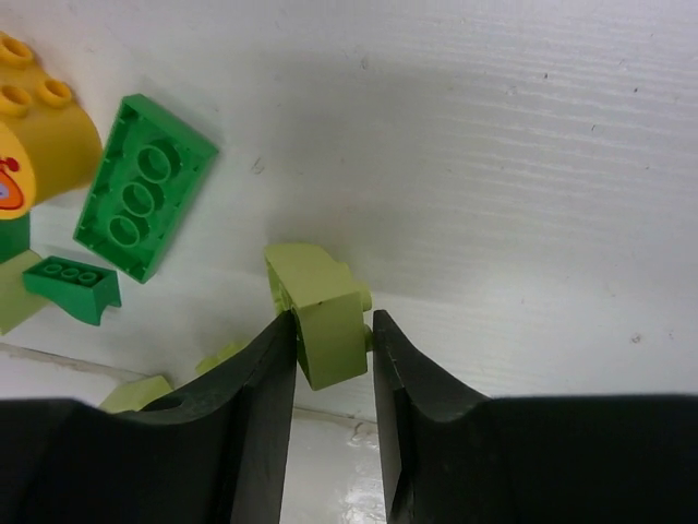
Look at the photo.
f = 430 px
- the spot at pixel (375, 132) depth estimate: 13.7 centimeters
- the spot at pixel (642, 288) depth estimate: 14.6 centimeters
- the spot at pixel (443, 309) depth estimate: 16.4 centimeters
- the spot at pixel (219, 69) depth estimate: 13.6 centimeters
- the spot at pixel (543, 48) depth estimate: 11.8 centimeters
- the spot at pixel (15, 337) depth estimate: 21.8 centimeters
